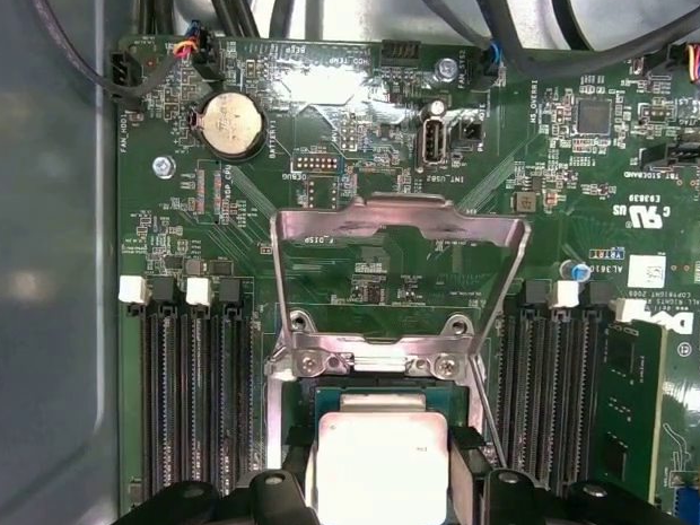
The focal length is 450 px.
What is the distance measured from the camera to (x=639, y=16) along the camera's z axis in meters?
0.166

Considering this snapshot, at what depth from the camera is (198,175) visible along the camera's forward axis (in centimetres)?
15.4

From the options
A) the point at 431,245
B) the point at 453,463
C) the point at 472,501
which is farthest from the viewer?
the point at 431,245

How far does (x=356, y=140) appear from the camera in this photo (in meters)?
0.154

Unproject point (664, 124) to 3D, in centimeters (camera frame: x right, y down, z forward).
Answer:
(11.0, -4.8, 15.5)

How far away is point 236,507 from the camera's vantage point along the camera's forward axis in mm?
99

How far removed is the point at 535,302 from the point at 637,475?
2.34 inches

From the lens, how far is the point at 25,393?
11.4cm

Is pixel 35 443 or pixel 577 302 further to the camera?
pixel 577 302

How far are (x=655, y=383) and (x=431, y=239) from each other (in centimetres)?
7.9

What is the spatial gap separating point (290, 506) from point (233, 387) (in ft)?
0.231

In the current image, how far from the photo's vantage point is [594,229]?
0.512ft

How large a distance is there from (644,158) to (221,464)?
183 mm

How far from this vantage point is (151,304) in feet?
0.477

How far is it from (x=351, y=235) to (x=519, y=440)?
95mm

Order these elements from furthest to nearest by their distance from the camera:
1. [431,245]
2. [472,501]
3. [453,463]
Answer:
1. [431,245]
2. [453,463]
3. [472,501]

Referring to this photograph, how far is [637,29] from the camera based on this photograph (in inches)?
6.55

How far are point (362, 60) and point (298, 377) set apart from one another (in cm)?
11.1

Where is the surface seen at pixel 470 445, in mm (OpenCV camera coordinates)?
(36, 54, 130)

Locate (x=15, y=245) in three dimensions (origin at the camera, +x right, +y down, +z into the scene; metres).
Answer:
(-0.082, -0.004, 0.110)

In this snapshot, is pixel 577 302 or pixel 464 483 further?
pixel 577 302

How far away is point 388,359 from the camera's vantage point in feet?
0.498

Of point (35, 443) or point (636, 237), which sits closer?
point (35, 443)
